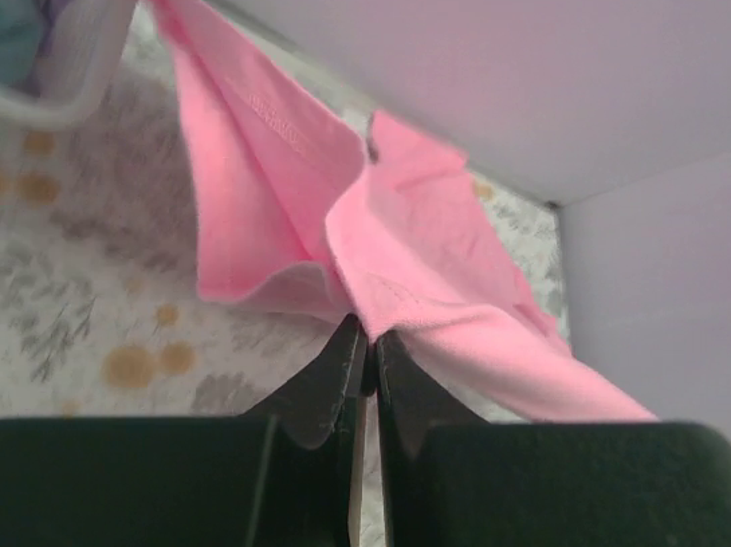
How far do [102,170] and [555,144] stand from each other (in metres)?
0.659

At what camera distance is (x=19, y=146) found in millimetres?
407

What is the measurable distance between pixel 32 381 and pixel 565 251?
0.886 meters

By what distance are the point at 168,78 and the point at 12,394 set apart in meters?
0.311

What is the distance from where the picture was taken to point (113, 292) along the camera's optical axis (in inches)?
16.90

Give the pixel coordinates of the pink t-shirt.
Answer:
(396,246)

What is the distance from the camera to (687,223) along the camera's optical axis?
2.774 ft

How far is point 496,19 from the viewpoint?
595 millimetres

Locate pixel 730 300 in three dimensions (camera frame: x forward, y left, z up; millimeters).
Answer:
(776, -549, -41)

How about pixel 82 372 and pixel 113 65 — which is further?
pixel 82 372

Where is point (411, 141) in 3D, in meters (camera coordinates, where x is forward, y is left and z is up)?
(0.729, -0.064, 0.184)

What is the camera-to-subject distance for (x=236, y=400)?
0.479 metres

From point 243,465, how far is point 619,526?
2.2 centimetres

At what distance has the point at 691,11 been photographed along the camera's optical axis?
1.870 ft

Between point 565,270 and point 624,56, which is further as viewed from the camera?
point 565,270

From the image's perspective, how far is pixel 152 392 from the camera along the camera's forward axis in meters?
0.432

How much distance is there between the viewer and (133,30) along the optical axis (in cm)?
49.2
